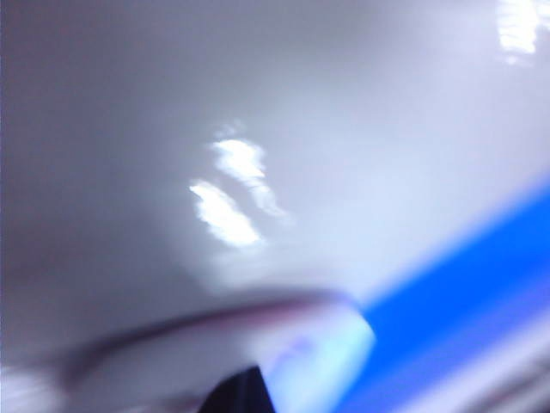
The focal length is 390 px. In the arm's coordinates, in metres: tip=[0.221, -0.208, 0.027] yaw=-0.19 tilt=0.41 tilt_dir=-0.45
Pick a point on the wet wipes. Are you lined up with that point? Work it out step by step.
Wet wipes: at (259, 353)
Spot straight below the gripper: (239, 349)
Error right in the picture ~ 0.005 m
Error up in the picture ~ -0.004 m
Picture right, in the arm's axes = (cos(yaw), sin(yaw)) = (cos(-0.19), sin(-0.19)) = (0.982, -0.189)
Picture up, in the arm's axes = (-sin(yaw), cos(yaw)) = (0.189, 0.982)
Move = error right * picture right + error up * picture up = 0.005 * (0.982, -0.189) + (-0.004) * (0.189, 0.982) = (0.004, -0.005) m
New position = tip + move = (0.221, -0.208) + (0.004, -0.005) = (0.225, -0.213) m
Length of the move = sqrt(0.004**2 + (-0.005)**2) = 0.006 m
Lined up (within 0.02 m)? 0.006 < 0.02, so yes
